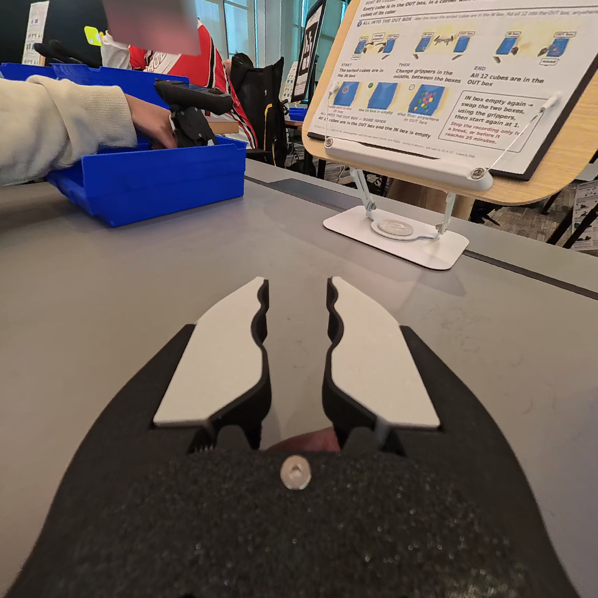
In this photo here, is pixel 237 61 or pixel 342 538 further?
pixel 237 61

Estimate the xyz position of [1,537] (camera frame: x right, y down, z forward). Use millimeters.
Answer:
(-148, 119, 125)

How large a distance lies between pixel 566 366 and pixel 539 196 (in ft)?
0.549

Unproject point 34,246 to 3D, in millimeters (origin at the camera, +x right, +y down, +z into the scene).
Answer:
(-354, -70, 335)

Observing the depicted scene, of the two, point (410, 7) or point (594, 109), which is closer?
point (594, 109)

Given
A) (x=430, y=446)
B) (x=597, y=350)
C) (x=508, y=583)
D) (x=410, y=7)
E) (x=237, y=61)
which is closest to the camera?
(x=508, y=583)

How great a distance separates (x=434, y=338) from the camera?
25.6 centimetres

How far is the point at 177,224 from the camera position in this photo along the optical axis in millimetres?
419

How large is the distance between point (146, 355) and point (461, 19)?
1.588ft

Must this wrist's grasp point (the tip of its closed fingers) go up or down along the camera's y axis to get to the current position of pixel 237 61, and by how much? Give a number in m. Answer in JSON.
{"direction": "up", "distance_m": 1.350}

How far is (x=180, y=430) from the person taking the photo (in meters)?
0.061

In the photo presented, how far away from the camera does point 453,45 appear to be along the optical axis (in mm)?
285

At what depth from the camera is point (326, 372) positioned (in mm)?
75

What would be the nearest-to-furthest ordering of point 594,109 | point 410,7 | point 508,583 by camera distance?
point 508,583, point 594,109, point 410,7

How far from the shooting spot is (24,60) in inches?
60.08

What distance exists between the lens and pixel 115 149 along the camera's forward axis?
494mm

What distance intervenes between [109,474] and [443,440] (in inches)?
2.89

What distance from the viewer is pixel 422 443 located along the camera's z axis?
58mm

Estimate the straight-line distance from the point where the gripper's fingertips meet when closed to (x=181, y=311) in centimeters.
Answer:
16.9

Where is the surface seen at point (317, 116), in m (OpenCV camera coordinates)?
(0.028, -0.272, 0.375)

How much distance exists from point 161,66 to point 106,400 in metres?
1.240

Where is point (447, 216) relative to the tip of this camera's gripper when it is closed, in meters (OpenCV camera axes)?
(0.224, -0.114, 0.234)

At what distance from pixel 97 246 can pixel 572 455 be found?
529mm

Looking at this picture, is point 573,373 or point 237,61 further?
point 237,61

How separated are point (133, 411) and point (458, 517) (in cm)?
7.3

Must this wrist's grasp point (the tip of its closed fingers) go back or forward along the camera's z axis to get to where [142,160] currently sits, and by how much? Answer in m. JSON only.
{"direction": "forward", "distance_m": 0.225}

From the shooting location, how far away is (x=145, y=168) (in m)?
0.377
